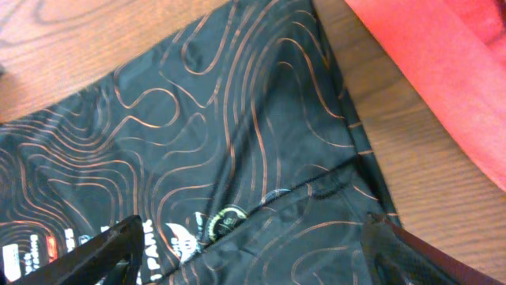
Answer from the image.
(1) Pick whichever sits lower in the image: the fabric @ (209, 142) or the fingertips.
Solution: the fingertips
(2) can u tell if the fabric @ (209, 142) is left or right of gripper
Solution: left
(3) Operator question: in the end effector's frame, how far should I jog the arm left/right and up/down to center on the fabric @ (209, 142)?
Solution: left by 3.9cm, then down by 3.1cm
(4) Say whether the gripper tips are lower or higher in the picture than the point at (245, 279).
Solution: higher
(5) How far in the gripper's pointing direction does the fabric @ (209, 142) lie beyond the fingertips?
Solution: about 14.9cm
